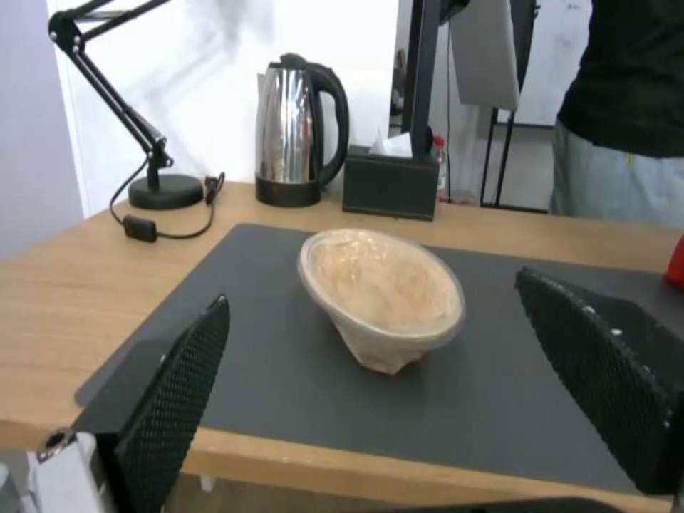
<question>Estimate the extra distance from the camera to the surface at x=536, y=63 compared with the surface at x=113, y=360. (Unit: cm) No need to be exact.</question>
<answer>224 centimeters</answer>
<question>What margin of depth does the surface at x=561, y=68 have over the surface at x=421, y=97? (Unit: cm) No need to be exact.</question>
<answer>161 centimeters</answer>
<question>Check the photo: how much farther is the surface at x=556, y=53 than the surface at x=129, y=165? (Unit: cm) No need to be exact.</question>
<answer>163 centimeters</answer>
